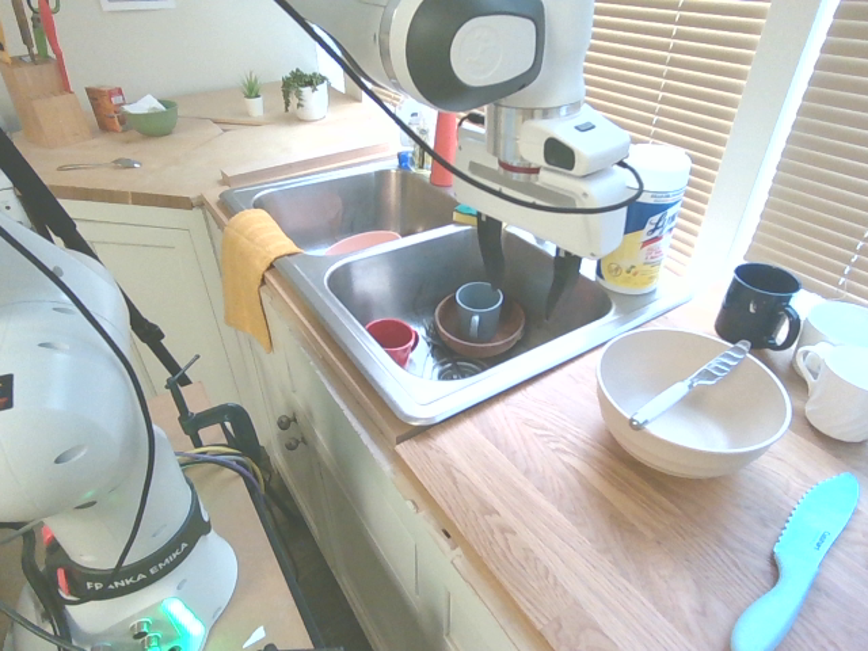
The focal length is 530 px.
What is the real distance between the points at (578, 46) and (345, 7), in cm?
18.9
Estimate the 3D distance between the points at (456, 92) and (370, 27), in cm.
9.5
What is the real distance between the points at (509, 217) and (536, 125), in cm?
11.3
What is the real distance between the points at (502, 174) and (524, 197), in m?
0.035
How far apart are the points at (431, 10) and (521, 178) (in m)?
0.185
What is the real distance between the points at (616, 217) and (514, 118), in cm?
11.8
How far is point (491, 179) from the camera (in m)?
0.529
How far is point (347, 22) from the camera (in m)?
0.435
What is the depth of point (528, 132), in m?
0.438
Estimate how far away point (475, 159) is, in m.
0.540
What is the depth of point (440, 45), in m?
0.356
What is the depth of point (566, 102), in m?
0.436
